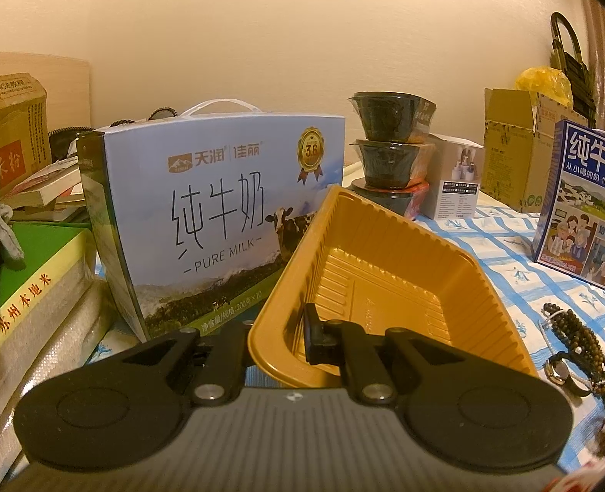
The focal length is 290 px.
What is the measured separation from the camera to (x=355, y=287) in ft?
0.92

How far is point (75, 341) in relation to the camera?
0.624ft

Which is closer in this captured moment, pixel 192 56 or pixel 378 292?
pixel 378 292

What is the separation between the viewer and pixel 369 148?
48.5cm

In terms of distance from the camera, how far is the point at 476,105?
3.433ft

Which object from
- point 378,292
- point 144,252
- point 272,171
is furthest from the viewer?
point 378,292

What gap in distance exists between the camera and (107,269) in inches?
8.89

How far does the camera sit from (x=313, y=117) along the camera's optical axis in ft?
0.89

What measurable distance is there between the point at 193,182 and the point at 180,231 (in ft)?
0.12

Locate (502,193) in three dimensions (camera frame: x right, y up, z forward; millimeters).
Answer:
(701, 178, 811)

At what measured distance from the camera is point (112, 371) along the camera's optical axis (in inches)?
2.27

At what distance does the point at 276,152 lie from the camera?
246 millimetres

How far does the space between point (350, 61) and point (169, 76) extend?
2.347 ft

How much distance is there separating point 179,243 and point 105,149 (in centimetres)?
8.7

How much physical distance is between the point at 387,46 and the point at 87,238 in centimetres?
120.9

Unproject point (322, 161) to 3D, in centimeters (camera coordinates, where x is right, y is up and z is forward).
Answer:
(2.2, 9.2, 30.6)

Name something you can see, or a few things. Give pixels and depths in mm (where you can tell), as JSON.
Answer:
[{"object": "empty yellow plastic tray", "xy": [382, 280], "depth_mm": 322}, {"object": "beads", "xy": [574, 334]}, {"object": "watch", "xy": [557, 371]}, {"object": "small white box", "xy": [457, 180], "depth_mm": 564}, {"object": "blue milk carton box", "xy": [209, 223], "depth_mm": 211}]

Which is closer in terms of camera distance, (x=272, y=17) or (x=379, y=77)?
(x=272, y=17)
